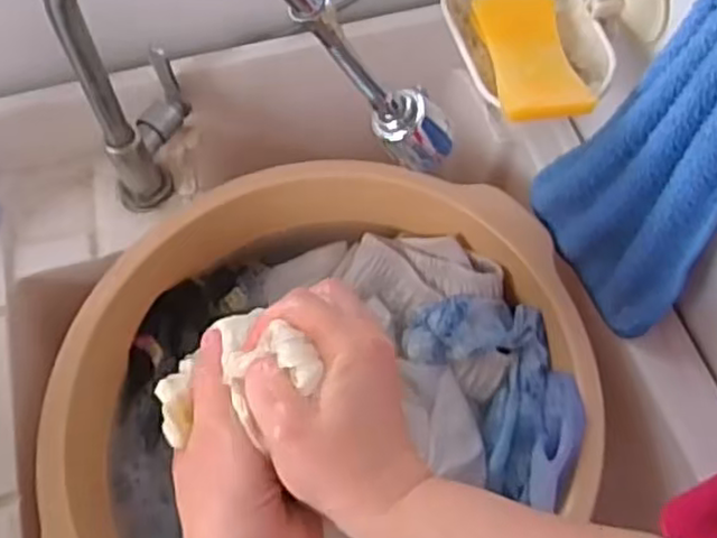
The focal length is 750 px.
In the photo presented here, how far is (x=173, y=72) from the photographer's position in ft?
2.007

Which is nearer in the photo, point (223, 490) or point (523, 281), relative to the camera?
point (223, 490)

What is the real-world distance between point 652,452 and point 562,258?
15.7 centimetres

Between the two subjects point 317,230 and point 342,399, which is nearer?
point 342,399

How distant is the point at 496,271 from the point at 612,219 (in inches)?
4.68

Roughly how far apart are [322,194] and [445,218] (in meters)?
0.109

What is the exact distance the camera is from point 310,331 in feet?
1.235

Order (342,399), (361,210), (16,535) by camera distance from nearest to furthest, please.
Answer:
(342,399) < (16,535) < (361,210)

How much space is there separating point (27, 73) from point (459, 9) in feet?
1.071

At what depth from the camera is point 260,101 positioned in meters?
0.655

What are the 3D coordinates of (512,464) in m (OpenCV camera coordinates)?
(0.120, 0.146, 0.598)

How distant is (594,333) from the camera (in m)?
0.594

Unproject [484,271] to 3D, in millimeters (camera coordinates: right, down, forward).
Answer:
(105, 1, 623)

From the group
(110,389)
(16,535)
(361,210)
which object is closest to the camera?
(16,535)

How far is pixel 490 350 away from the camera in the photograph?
1.977 ft

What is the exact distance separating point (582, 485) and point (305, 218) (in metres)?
0.308

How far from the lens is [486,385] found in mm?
616

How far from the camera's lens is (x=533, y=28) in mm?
480

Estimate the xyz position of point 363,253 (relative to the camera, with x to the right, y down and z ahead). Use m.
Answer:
(0.006, -0.015, 0.665)

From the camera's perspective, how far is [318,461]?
1.185 feet

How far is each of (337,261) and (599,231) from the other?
0.758ft

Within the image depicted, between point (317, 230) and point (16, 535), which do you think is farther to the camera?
point (317, 230)

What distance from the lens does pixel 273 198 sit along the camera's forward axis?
2.132 ft
